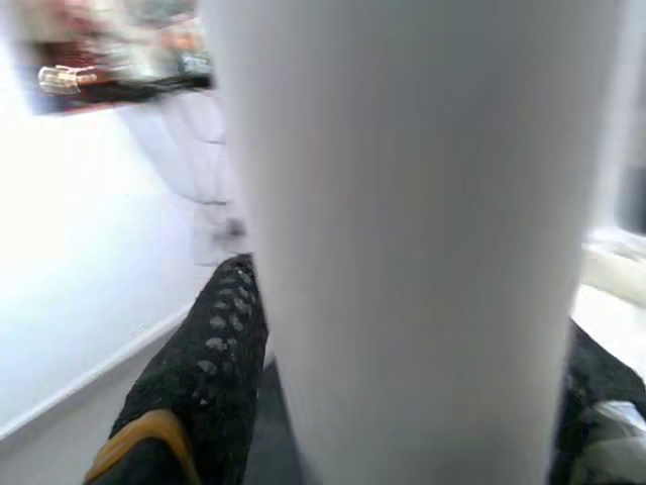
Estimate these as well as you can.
### Can you tell how far point <148, 417> is from the camera, in inches? Roughly is fine. Return JSON.
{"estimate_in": 3}

### Camera-to-point <130, 442> range, in inches? Roughly is fine. Return JSON.
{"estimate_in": 3}

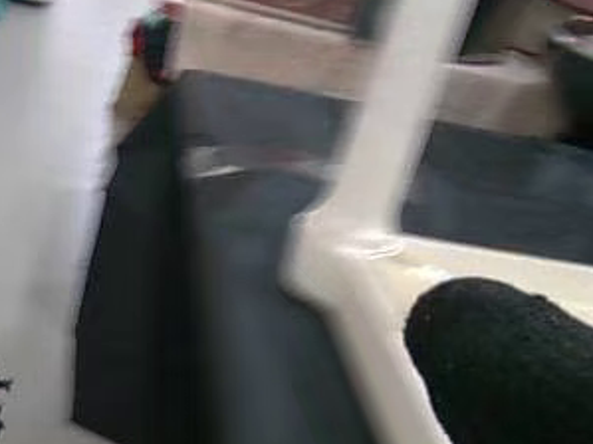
### Can you tell how far point <514, 98> is from the camera, in inches? Roughly is fine. Return JSON.
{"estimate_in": 47}

### Camera-to-point <90, 345> range, in inches? Roughly is fine. Return JSON.
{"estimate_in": 35}

